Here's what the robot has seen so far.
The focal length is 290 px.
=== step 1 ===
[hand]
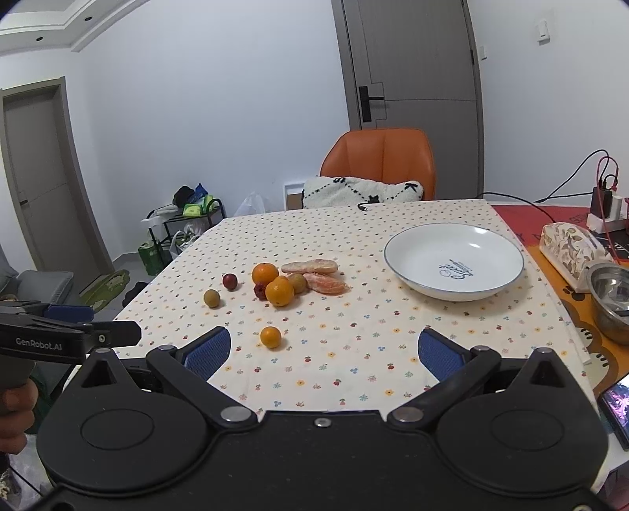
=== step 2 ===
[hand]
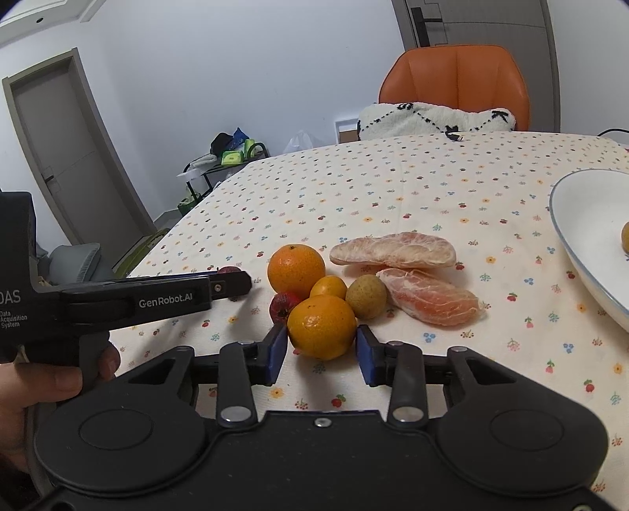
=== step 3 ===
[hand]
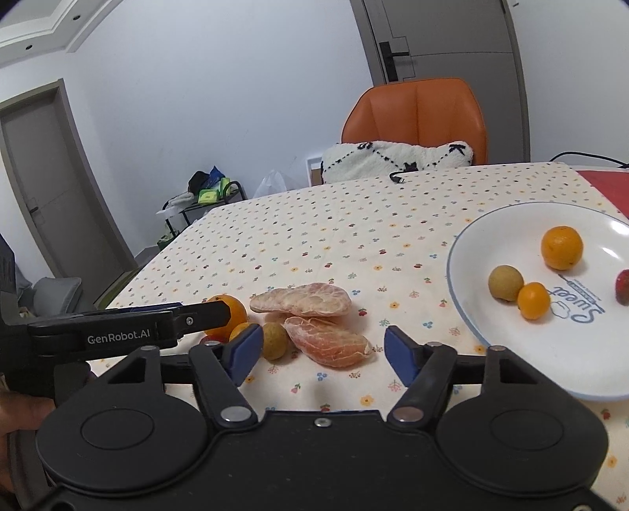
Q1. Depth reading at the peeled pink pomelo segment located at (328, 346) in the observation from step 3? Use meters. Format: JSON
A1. {"answer_m": 0.187}

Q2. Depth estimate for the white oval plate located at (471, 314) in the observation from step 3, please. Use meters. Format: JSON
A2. {"answer_m": 0.161}

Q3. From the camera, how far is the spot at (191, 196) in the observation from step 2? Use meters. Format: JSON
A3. {"answer_m": 2.125}

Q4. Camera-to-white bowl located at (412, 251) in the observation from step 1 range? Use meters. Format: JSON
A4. {"answer_m": 0.462}

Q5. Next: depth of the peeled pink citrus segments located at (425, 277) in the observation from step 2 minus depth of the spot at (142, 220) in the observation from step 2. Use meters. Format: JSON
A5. {"answer_m": -2.215}

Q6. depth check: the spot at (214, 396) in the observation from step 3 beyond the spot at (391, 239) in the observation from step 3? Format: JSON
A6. {"answer": false}

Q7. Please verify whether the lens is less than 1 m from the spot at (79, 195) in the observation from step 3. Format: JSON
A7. {"answer": false}

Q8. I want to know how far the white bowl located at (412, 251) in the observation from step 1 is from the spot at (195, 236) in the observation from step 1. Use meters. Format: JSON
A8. {"answer_m": 1.707}

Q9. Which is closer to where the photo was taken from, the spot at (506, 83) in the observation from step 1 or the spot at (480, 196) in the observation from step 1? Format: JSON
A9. {"answer": "spot at (506, 83) in the observation from step 1"}

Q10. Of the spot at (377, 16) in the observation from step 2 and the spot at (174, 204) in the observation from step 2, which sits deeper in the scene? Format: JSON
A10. {"answer": "spot at (174, 204) in the observation from step 2"}

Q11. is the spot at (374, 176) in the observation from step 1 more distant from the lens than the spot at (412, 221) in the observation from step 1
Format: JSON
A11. {"answer": true}

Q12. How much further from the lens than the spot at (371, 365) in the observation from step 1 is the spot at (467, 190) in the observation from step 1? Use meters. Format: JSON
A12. {"answer_m": 1.556}

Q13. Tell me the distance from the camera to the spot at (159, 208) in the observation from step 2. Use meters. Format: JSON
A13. {"answer_m": 2.585}

